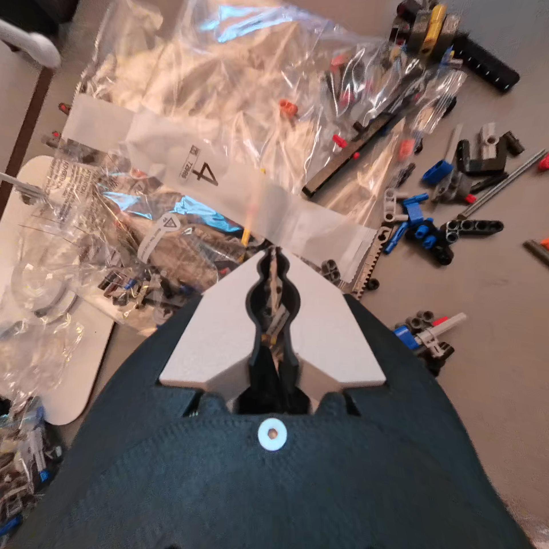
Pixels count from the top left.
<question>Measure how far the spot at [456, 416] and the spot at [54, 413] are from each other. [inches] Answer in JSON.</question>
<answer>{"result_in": 11.2}</answer>
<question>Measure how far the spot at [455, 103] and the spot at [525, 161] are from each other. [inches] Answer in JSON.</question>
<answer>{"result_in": 2.3}</answer>
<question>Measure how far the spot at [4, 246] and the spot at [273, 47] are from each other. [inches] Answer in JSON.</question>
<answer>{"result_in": 12.6}</answer>
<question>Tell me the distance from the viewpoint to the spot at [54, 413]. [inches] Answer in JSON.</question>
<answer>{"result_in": 7.8}</answer>
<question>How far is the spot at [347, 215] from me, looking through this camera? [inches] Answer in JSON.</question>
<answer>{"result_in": 6.5}</answer>
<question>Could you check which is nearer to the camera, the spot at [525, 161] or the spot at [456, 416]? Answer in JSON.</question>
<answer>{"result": "spot at [456, 416]"}</answer>
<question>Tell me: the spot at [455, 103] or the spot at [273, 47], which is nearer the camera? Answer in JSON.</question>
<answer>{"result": "spot at [455, 103]"}</answer>
